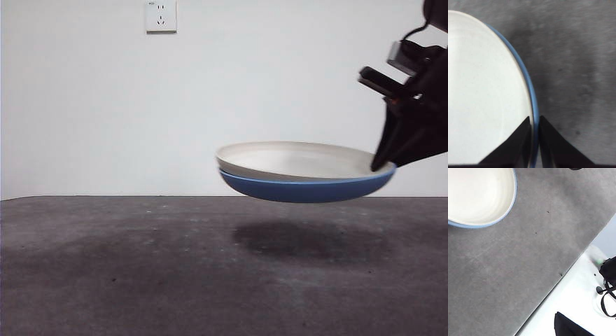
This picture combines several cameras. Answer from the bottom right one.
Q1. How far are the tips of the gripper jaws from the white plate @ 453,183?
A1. About 37.9 cm

